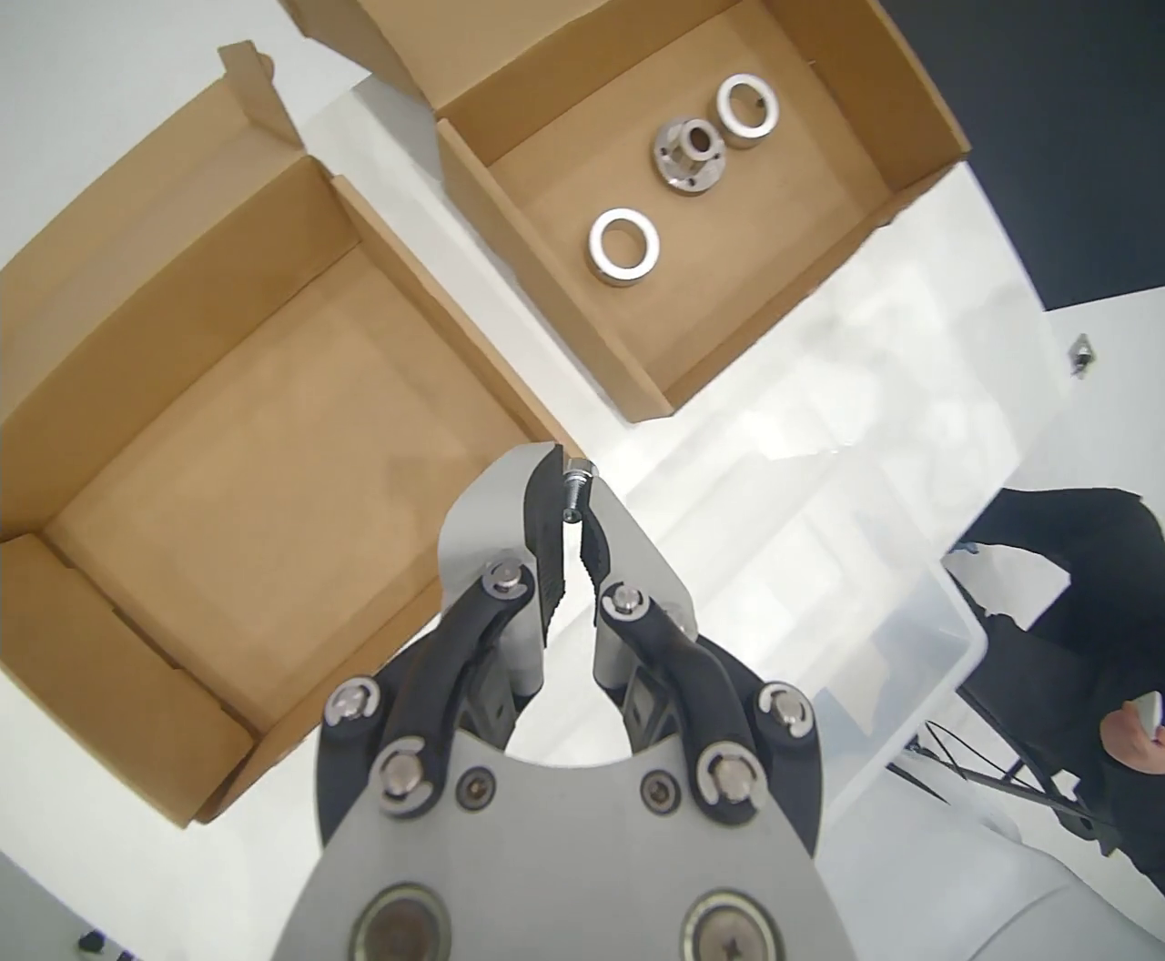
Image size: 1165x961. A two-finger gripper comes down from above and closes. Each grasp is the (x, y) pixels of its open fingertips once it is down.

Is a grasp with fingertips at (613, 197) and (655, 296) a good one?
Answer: Yes

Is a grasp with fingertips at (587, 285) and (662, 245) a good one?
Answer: Yes

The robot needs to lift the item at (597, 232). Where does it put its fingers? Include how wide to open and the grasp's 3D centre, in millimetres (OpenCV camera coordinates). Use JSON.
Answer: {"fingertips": [[579, 221], [658, 283]], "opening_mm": 72, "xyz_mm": [38, -170, 314]}

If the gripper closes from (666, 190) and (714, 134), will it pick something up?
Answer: Yes

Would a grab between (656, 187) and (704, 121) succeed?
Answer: Yes

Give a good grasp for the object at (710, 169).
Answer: [[649, 186], [719, 129]]

